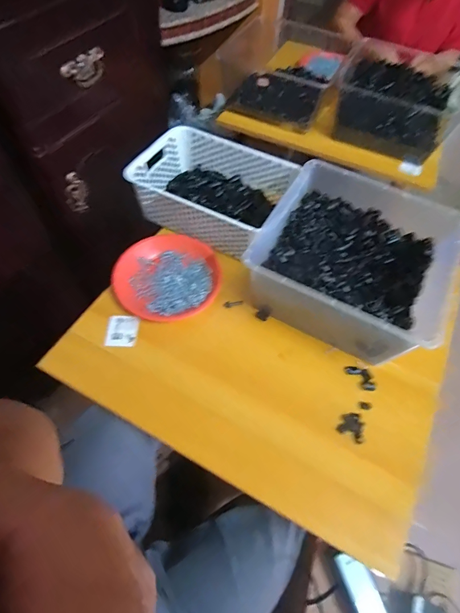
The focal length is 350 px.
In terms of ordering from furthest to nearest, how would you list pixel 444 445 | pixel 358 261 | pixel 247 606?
1. pixel 444 445
2. pixel 358 261
3. pixel 247 606

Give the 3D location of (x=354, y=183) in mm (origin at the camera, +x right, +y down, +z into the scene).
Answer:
(236, -231, 653)

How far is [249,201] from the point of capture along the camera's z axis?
737 millimetres

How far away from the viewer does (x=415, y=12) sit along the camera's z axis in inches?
43.07

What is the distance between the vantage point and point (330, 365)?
1.944 feet

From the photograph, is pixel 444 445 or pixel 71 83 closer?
pixel 71 83

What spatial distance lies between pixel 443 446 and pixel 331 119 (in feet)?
3.431

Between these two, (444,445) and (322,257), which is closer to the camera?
(322,257)

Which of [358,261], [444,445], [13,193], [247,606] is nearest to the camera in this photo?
[247,606]

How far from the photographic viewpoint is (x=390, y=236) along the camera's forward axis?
664mm

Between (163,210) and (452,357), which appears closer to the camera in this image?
(163,210)

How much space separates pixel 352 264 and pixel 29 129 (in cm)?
59.5

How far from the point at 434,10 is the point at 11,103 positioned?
1.286m

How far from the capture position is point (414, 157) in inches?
35.41

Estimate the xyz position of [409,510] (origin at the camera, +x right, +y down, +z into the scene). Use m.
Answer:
(0.244, 0.278, 0.471)

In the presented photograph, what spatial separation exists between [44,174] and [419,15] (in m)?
1.255

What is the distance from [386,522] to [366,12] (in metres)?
1.443

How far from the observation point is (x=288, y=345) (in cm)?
61.3

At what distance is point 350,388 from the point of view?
1.875 feet

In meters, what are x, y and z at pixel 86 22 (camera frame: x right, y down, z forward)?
(-0.221, -0.440, 0.536)

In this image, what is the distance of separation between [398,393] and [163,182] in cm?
62.1

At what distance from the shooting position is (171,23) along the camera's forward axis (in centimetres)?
105.9

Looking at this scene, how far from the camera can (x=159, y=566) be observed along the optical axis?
51.6 cm
